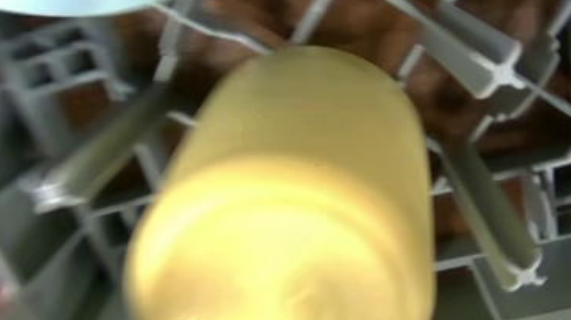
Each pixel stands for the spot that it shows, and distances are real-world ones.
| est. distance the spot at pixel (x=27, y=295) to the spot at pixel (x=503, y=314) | 6.7 in. |
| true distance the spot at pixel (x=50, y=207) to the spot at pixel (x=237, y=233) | 5.3 in. |
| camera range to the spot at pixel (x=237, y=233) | 3.7 in. |
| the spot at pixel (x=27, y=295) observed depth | 6.9 in. |
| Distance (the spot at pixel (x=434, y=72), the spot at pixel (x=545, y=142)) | 2.1 in. |
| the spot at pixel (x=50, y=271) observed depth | 7.5 in. |
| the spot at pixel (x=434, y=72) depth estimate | 7.5 in. |
